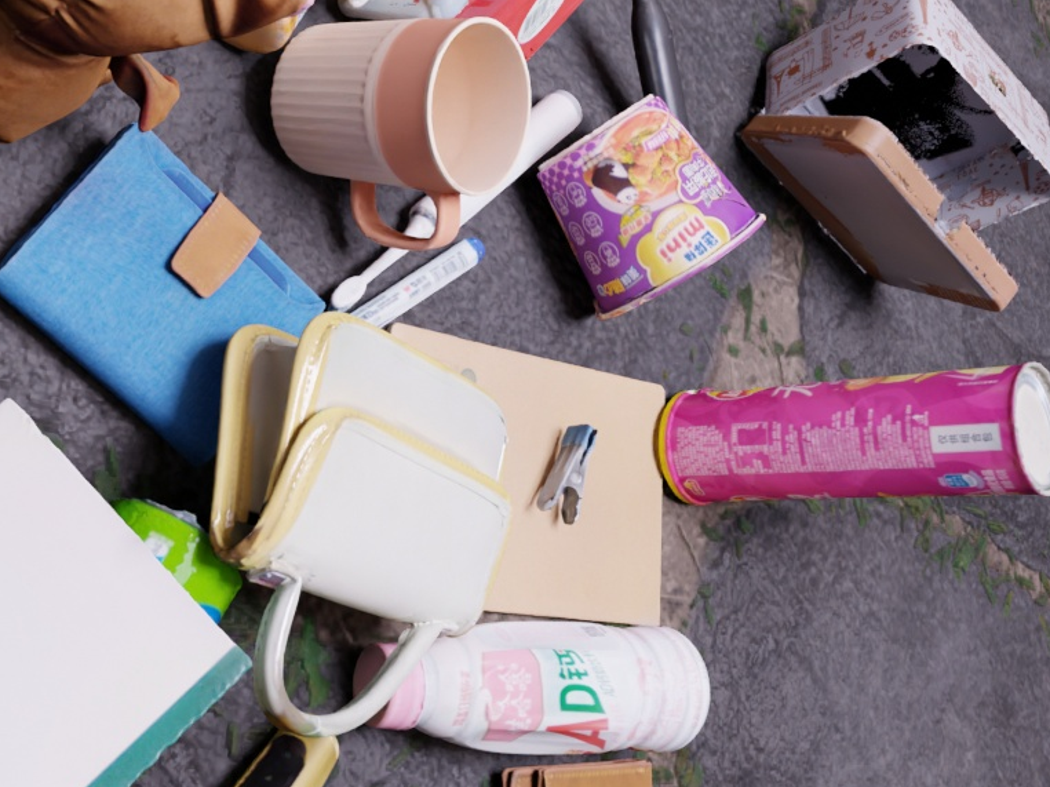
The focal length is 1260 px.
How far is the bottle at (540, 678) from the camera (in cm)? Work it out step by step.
Opposite edges: (392, 696), (711, 696)
Physical size ~ 16.6 cm
Apparent size = 711 - 392 = 319 px
Distance from the camera = focal length * physical size / apparent size = 1260 * 16.6 / 319 = 65.6 cm
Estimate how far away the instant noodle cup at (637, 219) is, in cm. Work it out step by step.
Opposite edges: (600, 317), (761, 213)
Physical size ~ 11.2 cm
Apparent size = sqrt((761 - 600)**2 + (317 - 213)**2) = 192 px
Distance from the camera = focal length * physical size / apparent size = 1260 * 11.2 / 192 = 73.5 cm
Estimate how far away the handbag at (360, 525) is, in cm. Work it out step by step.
Opposite edges: (344, 313), (344, 734)
Physical size ~ 19.0 cm
Apparent size = 734 - 313 = 421 px
Distance from the camera = focal length * physical size / apparent size = 1260 * 19.0 / 421 = 56.9 cm
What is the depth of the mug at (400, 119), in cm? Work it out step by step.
Opposite edges: (269, 106), (531, 106)
Physical size ~ 13.1 cm
Apparent size = 531 - 269 = 262 px
Distance from the camera = focal length * physical size / apparent size = 1260 * 13.1 / 262 = 63.0 cm
